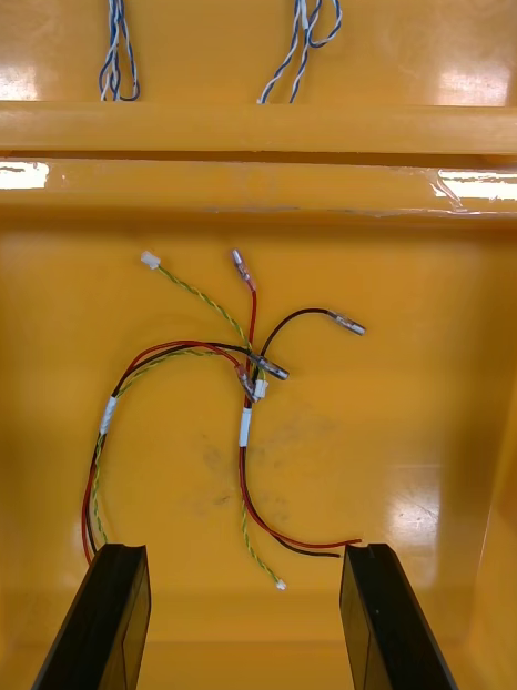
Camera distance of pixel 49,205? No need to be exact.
15 cm
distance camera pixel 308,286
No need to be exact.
22 cm
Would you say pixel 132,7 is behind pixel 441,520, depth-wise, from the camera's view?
no
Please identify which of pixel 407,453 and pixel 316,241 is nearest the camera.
pixel 316,241
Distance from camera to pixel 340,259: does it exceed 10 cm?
yes
